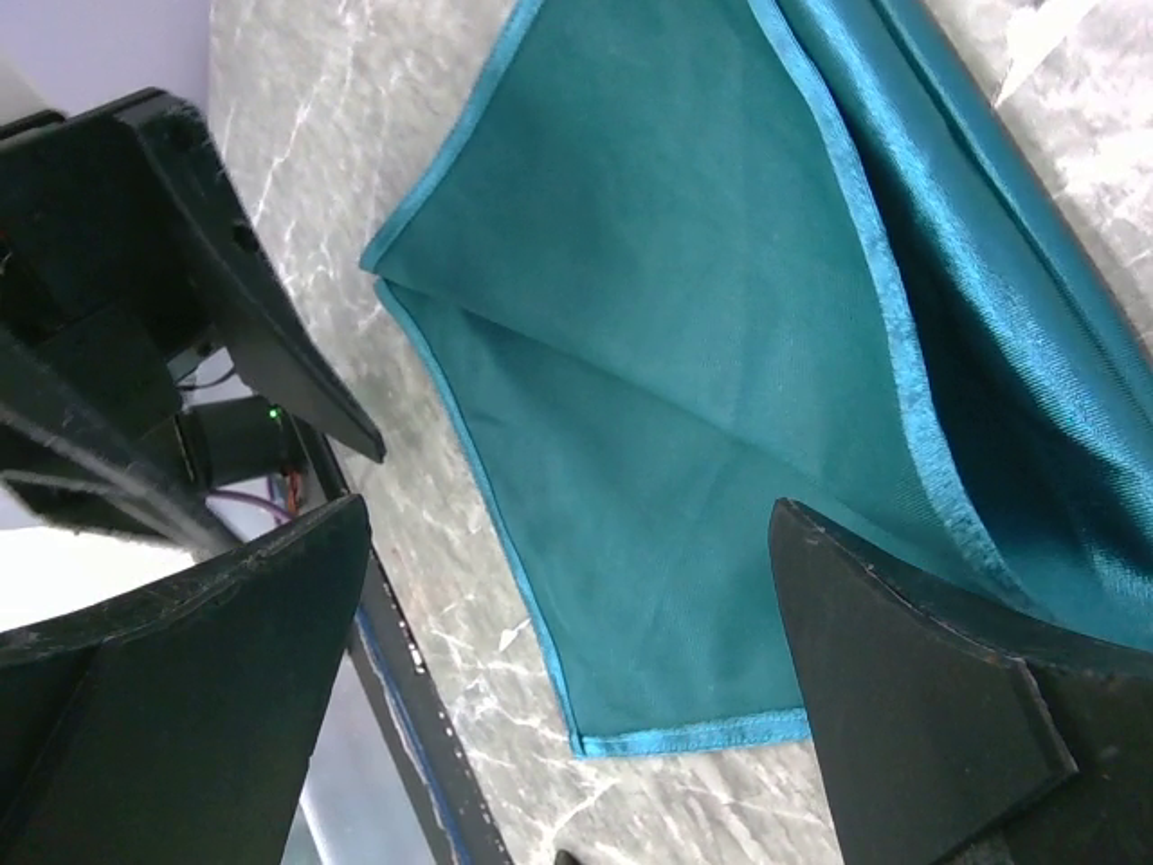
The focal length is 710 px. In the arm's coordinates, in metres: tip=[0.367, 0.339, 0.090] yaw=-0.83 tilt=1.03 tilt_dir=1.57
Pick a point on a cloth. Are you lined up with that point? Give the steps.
Cloth: pixel (726, 256)
Where the gripper would land if it went straight down: (777, 454)
Error right in the image ≈ -0.021 m
Error up in the image ≈ 0.051 m
Image right, in the arm's axes = (cos(yaw), sin(yaw)) = (cos(-0.83), sin(-0.83)) = (0.675, -0.738)
Image up, in the arm's axes = (-sin(yaw), cos(yaw)) = (0.738, 0.675)
Move = error right × image right + error up × image up = -0.021 × (0.675, -0.738) + 0.051 × (0.738, 0.675) = (0.023, 0.050) m
New position = tip + move = (0.367, 0.339) + (0.023, 0.050) = (0.390, 0.389) m
Length of the move = √(0.023² + 0.050²) = 0.055 m
Lined up (within 0.02 m)? 0.055 ≥ 0.02, so no
